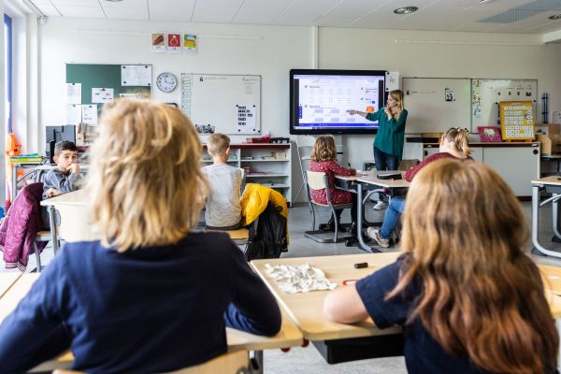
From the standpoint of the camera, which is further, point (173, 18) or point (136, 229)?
point (173, 18)

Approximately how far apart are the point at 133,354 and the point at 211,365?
15cm

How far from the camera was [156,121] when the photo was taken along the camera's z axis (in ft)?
3.21

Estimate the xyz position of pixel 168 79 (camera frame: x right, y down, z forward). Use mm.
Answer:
(-1551, -1486, 7418)

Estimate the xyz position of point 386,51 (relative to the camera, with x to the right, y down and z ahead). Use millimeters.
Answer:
(1604, -2043, 8078)

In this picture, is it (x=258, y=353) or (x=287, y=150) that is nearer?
(x=258, y=353)

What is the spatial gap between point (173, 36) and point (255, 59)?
3.89ft

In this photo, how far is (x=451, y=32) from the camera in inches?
327

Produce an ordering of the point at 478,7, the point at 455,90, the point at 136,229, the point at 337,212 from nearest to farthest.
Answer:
the point at 136,229
the point at 337,212
the point at 478,7
the point at 455,90

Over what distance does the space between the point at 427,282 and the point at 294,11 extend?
6.42 metres

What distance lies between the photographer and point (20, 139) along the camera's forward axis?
6957mm

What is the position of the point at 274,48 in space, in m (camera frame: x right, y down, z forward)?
(-0.09, -2.01, 7.74)

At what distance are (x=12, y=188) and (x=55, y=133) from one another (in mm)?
898

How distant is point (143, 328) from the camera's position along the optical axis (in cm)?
98

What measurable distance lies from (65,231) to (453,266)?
2.37 metres

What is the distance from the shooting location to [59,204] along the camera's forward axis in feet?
9.43

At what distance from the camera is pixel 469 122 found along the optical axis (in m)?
8.38

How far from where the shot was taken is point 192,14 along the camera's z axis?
704 centimetres

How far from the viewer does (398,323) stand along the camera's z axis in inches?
45.1

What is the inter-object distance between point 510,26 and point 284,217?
6.11 meters

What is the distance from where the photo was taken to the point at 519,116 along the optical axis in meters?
8.27

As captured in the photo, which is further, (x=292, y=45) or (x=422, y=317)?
(x=292, y=45)

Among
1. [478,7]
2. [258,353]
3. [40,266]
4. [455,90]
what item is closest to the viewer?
[258,353]
